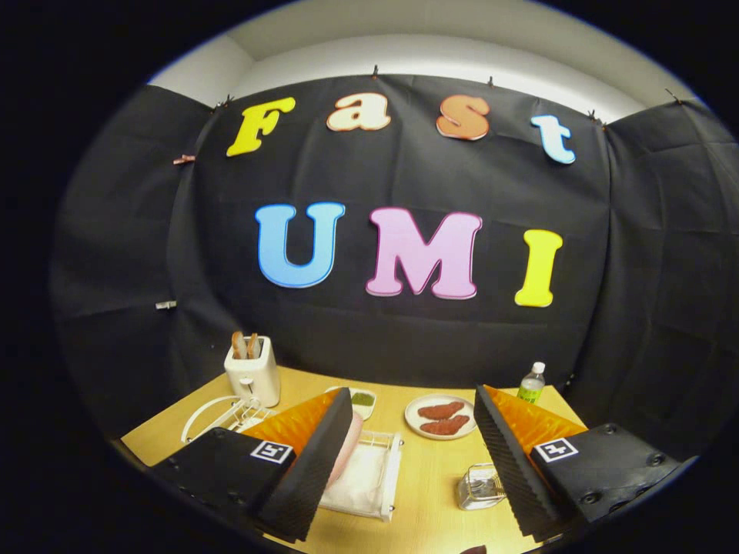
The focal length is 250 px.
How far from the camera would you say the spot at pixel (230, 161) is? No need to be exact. It's 81 centimeters away.
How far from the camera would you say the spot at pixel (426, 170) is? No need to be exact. It's 72 centimeters away.
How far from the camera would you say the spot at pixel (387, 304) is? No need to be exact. It's 78 centimeters away.
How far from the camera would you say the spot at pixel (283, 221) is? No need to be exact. It's 79 centimeters away.
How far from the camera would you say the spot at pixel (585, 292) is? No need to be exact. It's 70 centimeters away.
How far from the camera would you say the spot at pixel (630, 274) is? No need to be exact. It's 56 centimeters away.
